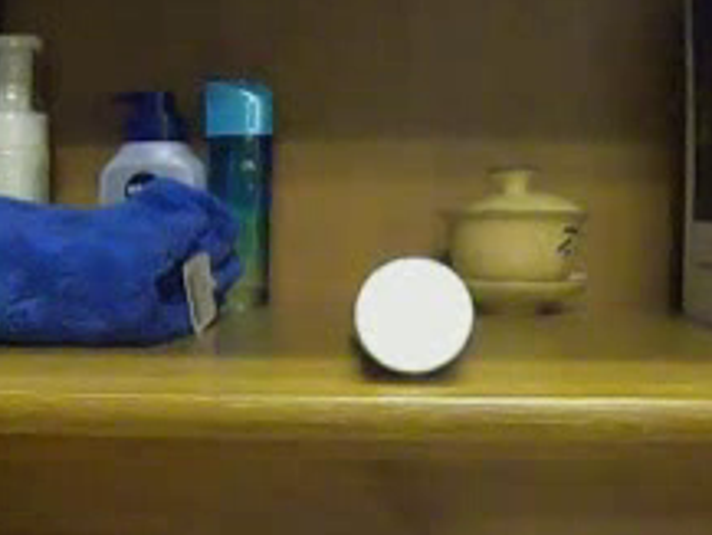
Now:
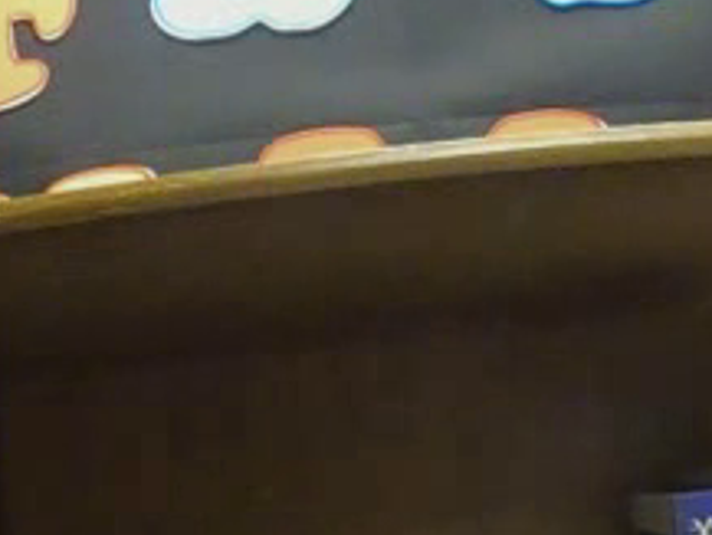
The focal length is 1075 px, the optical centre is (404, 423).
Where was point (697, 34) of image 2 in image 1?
out of view
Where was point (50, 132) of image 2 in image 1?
out of view
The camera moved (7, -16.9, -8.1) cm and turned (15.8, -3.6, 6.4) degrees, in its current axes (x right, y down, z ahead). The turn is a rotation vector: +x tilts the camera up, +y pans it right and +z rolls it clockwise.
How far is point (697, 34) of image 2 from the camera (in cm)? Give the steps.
In image 1: out of view, so can't triangulate
Depth by eye: about 102.2 cm
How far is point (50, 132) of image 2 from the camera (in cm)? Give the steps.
In image 1: out of view, so can't triangulate
Depth by eye: about 106.6 cm
